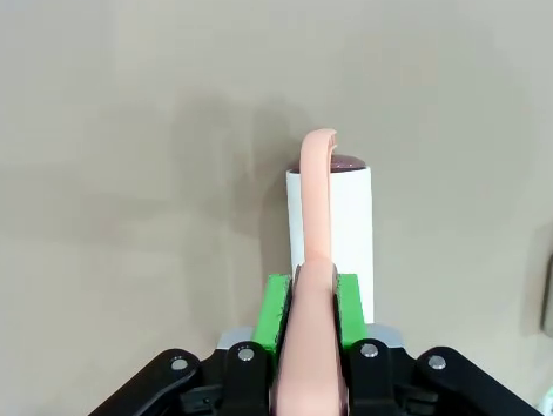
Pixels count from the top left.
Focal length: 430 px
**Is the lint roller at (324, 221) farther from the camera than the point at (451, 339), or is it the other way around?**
The point at (451, 339).

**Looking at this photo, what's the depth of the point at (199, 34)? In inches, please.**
7.9 inches.

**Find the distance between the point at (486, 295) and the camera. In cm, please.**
35.4 centimeters.

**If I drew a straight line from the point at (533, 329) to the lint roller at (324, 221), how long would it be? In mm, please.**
396 millimeters.

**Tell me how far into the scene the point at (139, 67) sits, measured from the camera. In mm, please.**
189 millimeters.

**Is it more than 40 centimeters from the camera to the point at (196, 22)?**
No.

